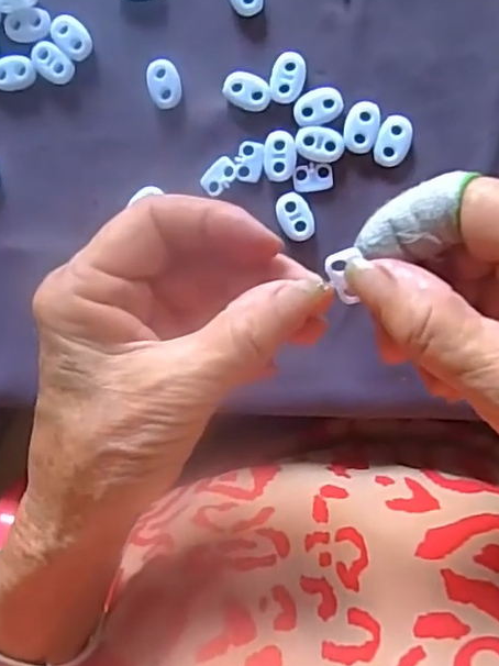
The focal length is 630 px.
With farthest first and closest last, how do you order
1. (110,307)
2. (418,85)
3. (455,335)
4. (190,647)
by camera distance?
(418,85) → (190,647) → (110,307) → (455,335)

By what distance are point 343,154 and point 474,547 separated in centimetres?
17.6

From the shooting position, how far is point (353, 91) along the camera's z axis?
11.33 inches

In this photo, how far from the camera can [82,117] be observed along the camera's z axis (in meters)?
0.302

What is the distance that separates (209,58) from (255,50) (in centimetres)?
2.2

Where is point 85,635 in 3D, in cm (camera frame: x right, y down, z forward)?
(-6.3, 11.5, 24.7)

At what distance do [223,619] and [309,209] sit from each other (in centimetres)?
17.7

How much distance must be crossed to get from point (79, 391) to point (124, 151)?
15.1 centimetres

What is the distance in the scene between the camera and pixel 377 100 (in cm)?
28.8

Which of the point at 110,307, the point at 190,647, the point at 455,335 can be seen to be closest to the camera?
the point at 455,335

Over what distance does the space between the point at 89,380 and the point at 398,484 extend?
0.569 feet

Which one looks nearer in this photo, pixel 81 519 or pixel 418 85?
pixel 81 519

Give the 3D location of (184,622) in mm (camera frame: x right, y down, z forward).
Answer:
(-24, 103, 232)

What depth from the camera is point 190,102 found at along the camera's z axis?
0.295 metres

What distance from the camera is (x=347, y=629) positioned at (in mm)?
235

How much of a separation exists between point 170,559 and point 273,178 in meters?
0.174

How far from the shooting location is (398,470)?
0.321m

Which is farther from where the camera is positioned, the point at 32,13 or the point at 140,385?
the point at 32,13

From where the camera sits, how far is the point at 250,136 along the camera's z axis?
294 mm

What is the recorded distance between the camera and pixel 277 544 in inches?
10.97

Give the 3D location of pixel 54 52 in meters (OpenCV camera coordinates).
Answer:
(-0.093, -0.134, 0.293)

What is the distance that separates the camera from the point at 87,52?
11.61 inches

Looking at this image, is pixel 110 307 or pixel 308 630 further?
pixel 308 630
